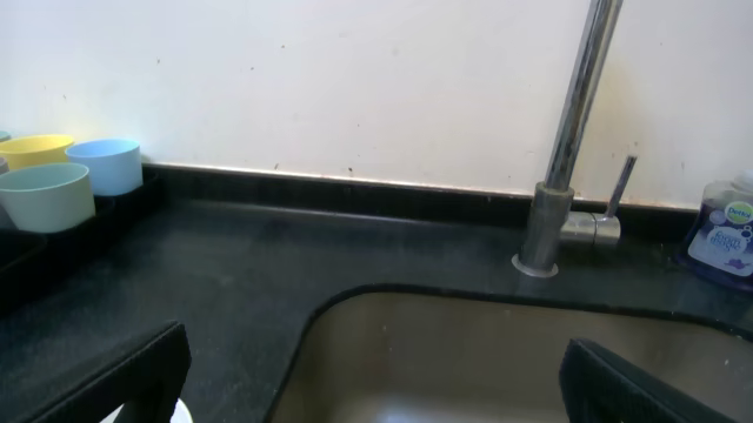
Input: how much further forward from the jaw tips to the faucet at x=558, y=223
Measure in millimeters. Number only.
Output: 255
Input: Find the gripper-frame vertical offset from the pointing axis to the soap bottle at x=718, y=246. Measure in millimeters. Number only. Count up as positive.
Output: -132
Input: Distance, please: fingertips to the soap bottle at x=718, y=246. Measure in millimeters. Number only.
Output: 446
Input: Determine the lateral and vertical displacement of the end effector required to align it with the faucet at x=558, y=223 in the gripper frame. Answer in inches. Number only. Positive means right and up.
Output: [6.8, -4.2]
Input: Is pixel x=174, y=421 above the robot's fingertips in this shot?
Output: no
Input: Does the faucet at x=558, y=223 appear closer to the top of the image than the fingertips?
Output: yes
